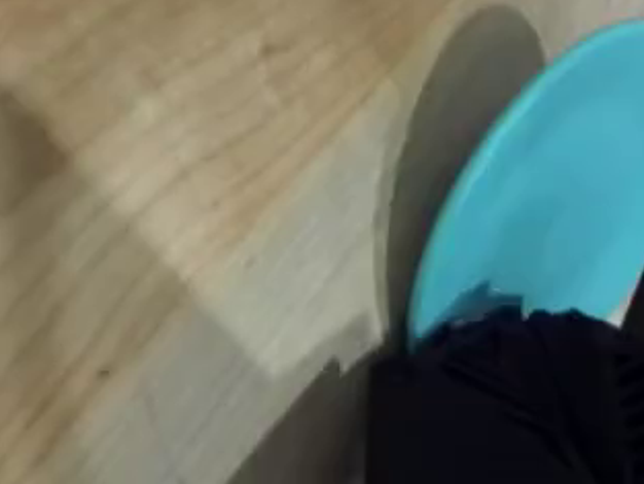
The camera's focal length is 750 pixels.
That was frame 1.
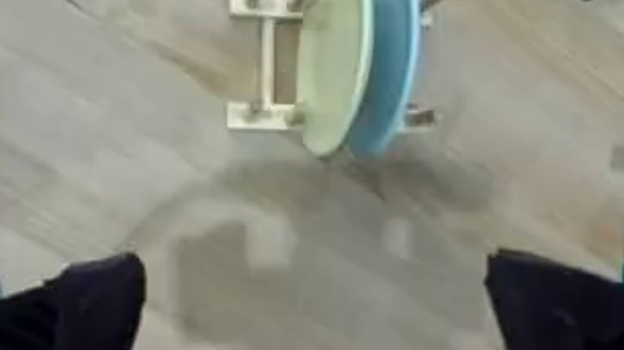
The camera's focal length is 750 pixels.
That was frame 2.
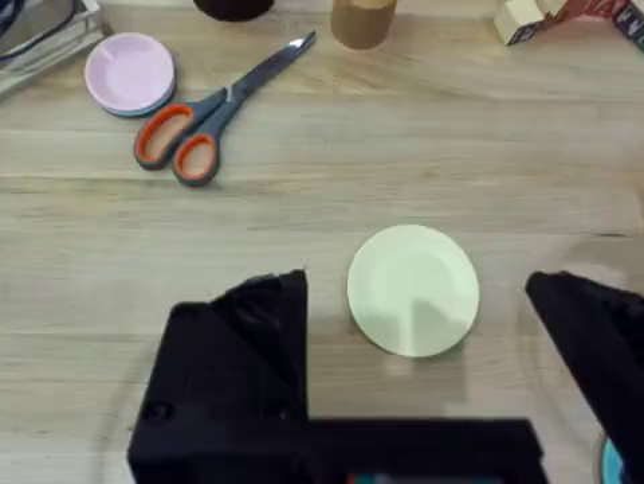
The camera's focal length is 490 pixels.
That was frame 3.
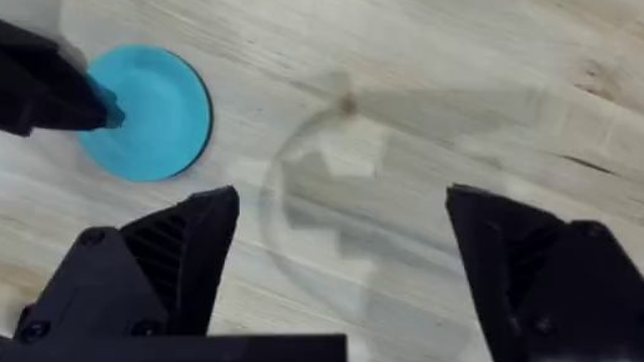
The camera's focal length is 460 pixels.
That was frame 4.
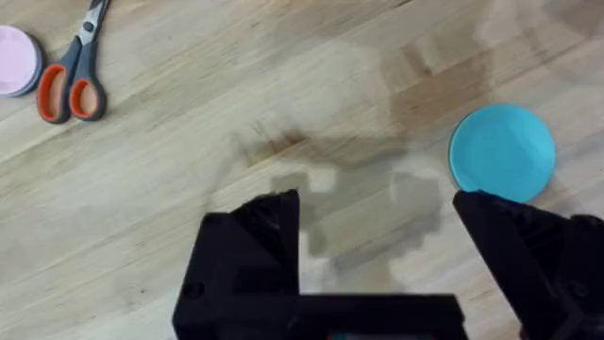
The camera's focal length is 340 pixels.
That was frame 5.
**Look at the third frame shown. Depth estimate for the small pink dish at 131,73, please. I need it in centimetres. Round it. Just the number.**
45

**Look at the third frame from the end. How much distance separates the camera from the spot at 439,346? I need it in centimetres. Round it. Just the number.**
42

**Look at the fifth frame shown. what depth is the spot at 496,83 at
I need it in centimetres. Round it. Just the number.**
39

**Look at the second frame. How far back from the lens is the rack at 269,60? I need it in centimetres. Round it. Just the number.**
46

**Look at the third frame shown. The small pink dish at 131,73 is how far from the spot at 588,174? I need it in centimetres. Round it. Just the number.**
44

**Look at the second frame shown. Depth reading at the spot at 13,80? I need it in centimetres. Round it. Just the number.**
45

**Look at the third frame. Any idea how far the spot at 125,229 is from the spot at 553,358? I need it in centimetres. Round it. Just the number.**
39

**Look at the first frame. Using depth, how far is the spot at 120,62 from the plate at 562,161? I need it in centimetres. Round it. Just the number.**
12

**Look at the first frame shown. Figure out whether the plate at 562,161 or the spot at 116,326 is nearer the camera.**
spot at 116,326

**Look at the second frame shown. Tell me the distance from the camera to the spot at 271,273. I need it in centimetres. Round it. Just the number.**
47

